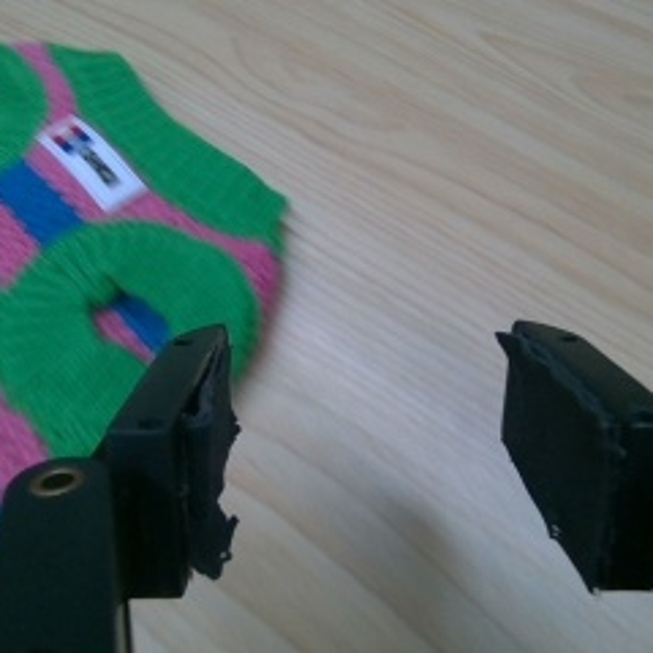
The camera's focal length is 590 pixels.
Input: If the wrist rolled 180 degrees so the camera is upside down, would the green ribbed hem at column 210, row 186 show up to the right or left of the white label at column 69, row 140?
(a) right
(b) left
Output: b
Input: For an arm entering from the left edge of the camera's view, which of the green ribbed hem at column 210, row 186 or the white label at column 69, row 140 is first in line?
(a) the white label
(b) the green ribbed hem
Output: a
